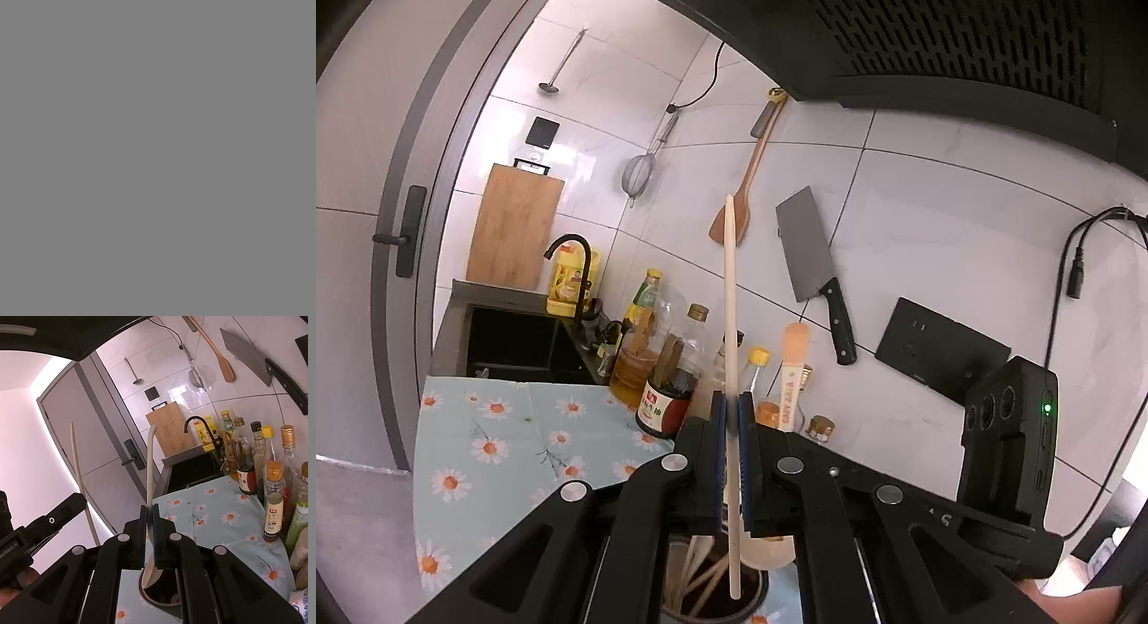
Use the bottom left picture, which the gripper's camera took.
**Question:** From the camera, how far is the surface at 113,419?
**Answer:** around 112.8 cm

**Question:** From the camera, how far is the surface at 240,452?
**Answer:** around 41.1 cm

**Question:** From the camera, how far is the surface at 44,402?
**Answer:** around 115.3 cm

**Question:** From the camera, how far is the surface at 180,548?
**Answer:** around 6.9 cm

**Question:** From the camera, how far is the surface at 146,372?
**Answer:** around 90.4 cm

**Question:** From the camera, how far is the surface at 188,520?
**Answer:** around 48.4 cm

